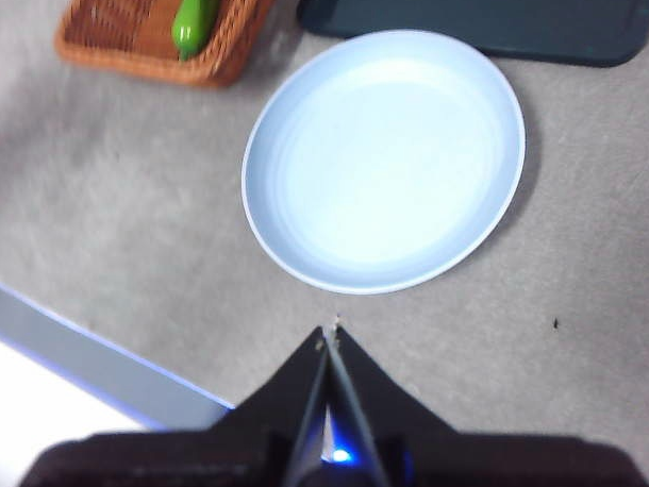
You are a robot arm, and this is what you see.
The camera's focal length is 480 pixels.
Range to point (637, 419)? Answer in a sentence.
The picture puts point (637, 419) at a depth of 25.7 cm.
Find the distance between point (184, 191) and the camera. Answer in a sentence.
The range from the camera to point (184, 191) is 41.1 cm.
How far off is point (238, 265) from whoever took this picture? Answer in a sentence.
Seen from the camera, point (238, 265) lies at a depth of 37.1 cm.
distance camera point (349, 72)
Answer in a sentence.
The camera sees point (349, 72) at a depth of 37.8 cm.
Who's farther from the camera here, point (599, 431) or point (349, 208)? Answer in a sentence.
Between point (349, 208) and point (599, 431), the one that lies farther from the camera is point (349, 208).
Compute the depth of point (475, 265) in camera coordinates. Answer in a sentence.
The z-distance from the camera to point (475, 265) is 31.1 cm.
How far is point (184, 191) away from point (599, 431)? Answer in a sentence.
From point (184, 191) to point (599, 431) it is 34.1 cm.
